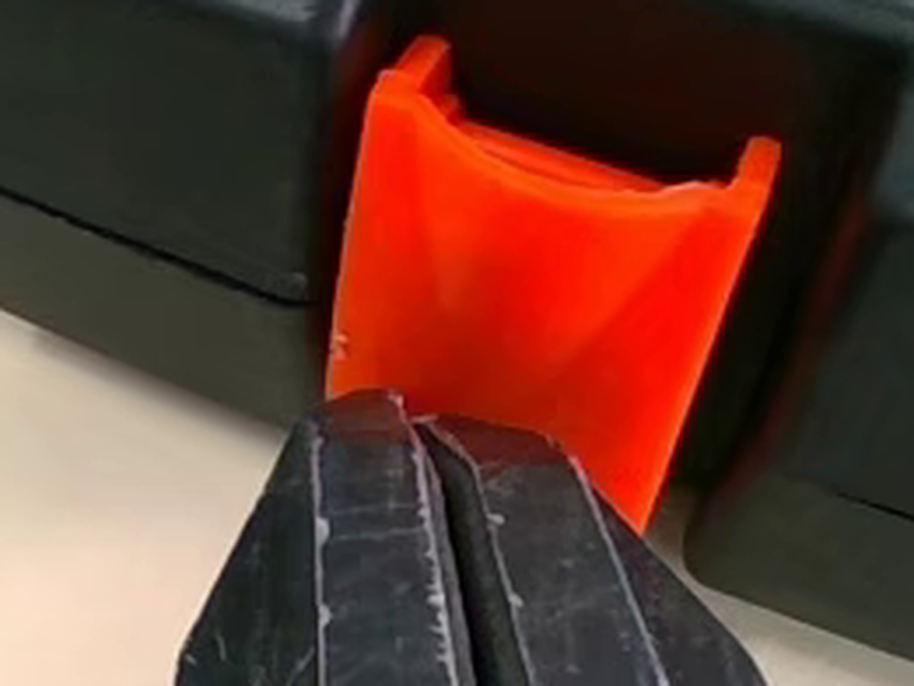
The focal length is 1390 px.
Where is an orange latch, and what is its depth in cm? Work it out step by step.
Location: (537, 288)
Opposite edges: (354, 201), (711, 335)
Span in the image = √((711 − 354)² + (335 − 201)²) = 381 px
Actual span ≈ 2.8 cm
Distance = focal length × actual span / span in the image = 1390 × 2.8 / 381 = 10.2 cm
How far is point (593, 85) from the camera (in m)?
0.10
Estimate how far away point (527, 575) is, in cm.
7.4
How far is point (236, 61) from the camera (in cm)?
10.1
